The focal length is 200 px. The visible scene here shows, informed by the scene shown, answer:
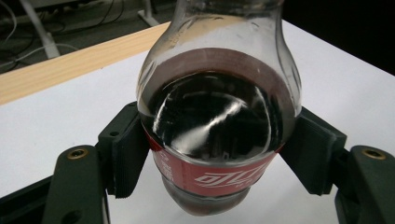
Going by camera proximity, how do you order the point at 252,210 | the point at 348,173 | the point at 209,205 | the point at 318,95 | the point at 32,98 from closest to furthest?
1. the point at 348,173
2. the point at 209,205
3. the point at 252,210
4. the point at 32,98
5. the point at 318,95

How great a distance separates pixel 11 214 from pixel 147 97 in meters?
0.054

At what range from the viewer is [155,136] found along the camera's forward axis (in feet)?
0.245

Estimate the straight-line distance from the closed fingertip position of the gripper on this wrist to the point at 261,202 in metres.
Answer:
0.139

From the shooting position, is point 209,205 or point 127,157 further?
point 209,205

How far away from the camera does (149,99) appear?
0.078 m

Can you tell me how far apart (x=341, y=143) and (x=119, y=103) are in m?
0.253

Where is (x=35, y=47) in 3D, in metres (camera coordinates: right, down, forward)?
(-1.032, -0.412, 1.271)

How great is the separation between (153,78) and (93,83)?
0.251m

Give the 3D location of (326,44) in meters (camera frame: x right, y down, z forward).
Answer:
(0.258, -0.136, 0.401)

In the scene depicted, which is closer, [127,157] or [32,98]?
[127,157]

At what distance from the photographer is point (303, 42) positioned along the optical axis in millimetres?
397

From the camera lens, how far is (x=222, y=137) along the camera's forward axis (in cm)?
6.8

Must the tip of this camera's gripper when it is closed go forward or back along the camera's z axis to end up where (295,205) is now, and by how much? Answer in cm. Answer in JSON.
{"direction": "forward", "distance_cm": 9.3}

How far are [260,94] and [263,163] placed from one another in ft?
0.087

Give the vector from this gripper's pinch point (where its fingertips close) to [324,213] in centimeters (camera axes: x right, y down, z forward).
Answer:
(11.8, 9.9, 8.9)

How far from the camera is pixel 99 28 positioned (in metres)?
1.461

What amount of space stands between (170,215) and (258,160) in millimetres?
151

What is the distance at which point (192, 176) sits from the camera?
77mm

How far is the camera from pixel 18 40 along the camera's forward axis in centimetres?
129.8

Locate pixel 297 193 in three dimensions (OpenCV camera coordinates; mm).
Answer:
(105, 86, 211)

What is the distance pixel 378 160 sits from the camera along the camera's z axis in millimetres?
63

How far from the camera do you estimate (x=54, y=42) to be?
4.336 ft

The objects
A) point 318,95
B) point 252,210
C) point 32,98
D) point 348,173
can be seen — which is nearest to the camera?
point 348,173

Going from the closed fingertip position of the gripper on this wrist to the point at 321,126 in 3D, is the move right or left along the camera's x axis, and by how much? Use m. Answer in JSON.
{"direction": "right", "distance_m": 0.038}

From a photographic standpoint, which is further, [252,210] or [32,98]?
[32,98]
